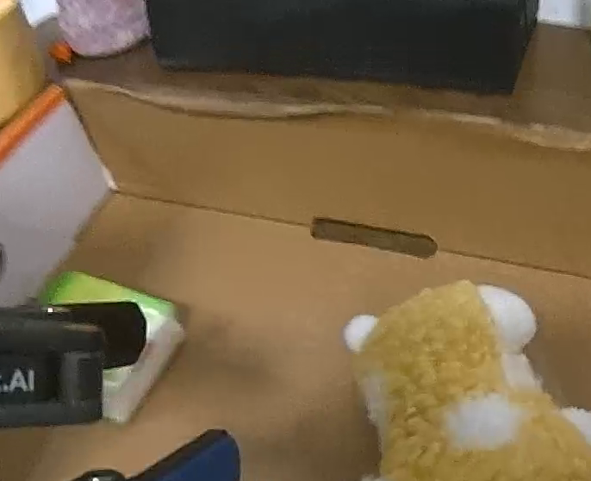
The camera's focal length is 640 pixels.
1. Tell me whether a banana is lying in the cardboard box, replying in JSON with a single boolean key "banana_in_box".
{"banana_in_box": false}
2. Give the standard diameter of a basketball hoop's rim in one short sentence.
A standard basketball rim is 18 inches (about 46 cm) in diameter.
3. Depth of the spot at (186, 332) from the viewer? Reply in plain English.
It's about 27.4 centimeters away.
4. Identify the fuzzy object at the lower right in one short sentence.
It is a yellow-and-white plush toy.
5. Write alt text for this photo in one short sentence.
A robot gripper reaches into a cardboard box holding a fluffy stuffed toy and a small green-and-white item.
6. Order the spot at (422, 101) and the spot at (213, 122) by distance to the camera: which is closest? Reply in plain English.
The spot at (213, 122) is in front.
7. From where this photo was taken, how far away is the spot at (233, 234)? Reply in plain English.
Close to 31.1 centimeters.
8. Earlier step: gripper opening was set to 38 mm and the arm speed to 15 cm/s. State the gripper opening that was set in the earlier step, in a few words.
38 mm
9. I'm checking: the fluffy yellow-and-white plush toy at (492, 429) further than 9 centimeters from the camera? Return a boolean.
true
